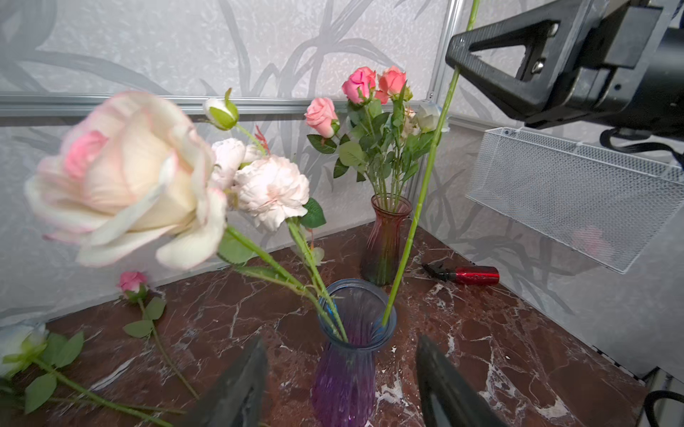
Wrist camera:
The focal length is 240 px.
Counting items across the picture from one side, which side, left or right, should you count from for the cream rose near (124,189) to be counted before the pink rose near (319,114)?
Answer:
Left.
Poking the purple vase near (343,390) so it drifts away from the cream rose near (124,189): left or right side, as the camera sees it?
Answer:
Left.
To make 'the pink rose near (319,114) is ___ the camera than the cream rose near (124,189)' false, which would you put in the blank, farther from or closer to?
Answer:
Closer to.
